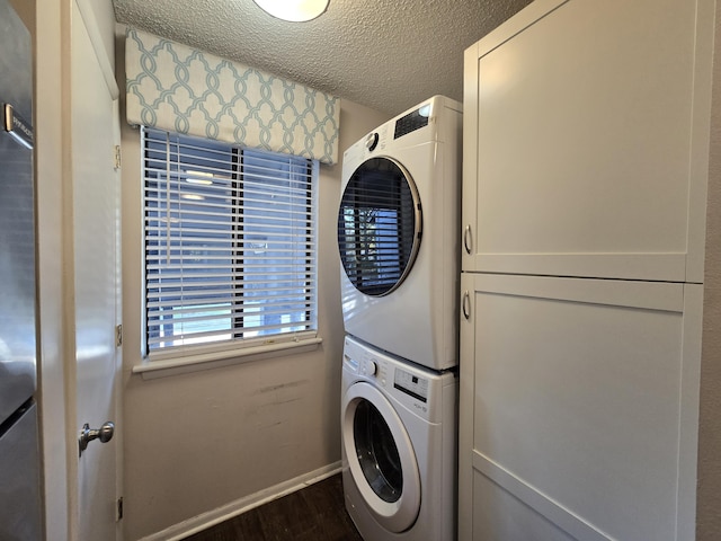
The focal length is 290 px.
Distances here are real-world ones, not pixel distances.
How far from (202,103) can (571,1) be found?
146cm

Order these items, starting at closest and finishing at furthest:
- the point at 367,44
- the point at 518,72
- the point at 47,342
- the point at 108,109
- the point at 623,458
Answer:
the point at 47,342
the point at 623,458
the point at 518,72
the point at 108,109
the point at 367,44

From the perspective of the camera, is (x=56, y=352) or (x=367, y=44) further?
(x=367, y=44)

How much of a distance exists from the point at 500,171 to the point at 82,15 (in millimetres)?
1199

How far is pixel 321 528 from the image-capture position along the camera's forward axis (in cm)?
153

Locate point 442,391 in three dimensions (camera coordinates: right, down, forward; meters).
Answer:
(0.29, 0.43, 1.04)

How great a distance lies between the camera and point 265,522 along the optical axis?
1.56 metres

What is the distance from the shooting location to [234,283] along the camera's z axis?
1588mm

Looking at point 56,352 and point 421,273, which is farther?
point 421,273

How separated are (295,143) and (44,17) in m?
1.17

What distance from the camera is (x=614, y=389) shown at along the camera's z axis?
671 mm

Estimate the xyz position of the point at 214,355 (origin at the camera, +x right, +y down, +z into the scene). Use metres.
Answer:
(-0.76, 0.44, 1.52)

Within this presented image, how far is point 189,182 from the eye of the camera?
1491 millimetres

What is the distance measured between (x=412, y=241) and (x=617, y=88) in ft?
2.11

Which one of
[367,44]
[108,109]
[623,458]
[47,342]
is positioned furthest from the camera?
[367,44]

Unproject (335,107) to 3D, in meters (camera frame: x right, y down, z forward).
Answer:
(-0.15, -0.99, 1.77)

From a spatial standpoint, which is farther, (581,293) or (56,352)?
(581,293)

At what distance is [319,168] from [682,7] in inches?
60.0

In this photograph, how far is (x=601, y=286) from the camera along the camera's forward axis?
69 centimetres

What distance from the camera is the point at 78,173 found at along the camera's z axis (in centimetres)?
68

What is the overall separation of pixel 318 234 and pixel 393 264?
789 millimetres

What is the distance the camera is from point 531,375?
84cm

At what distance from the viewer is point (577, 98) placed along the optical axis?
0.73 meters
